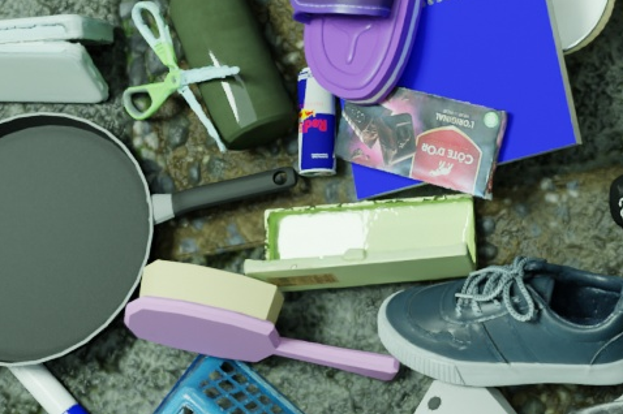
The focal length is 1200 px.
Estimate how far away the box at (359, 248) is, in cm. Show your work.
Endpoints: (243, 263), (476, 243)
Real size ≈ 19.8 cm
Apparent size = √((476 − 243)² + (263 − 243)²) = 234 px
Depth = focal length × real size / apparent size = 1200 × 19.8 / 234 = 101.5 cm
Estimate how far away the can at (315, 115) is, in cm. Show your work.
Endpoints: (309, 68), (309, 176)
Real size ≈ 9.6 cm
Apparent size = 176 − 68 = 108 px
Depth = focal length × real size / apparent size = 1200 × 9.6 / 108 = 106.7 cm
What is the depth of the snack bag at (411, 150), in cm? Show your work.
Endpoints: (340, 118), (498, 154)
Real size ≈ 13.6 cm
Apparent size = √((498 − 340)² + (154 − 118)²) = 162 px
Depth = focal length × real size / apparent size = 1200 × 13.6 / 162 = 100.7 cm
